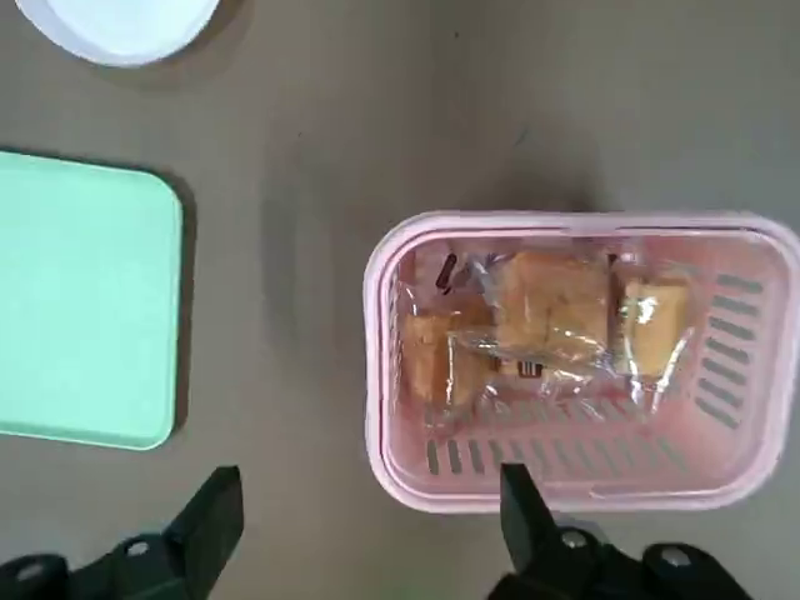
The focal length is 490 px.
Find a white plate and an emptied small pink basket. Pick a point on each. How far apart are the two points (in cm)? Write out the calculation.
White plate: pixel (106, 31), depth ≈ 39.7 cm
Emptied small pink basket: pixel (709, 449), depth ≈ 37.5 cm
Difference across the image ≈ 59.1 cm
Depth difference = 39.7 - 37.5 = 2.2 cm
Total distance = √(difference across the image² + depth difference²) = √(59.1² + 2.2²) = 59.1 cm
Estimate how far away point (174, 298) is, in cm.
44.5
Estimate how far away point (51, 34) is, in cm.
39.0
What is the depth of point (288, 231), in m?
0.44
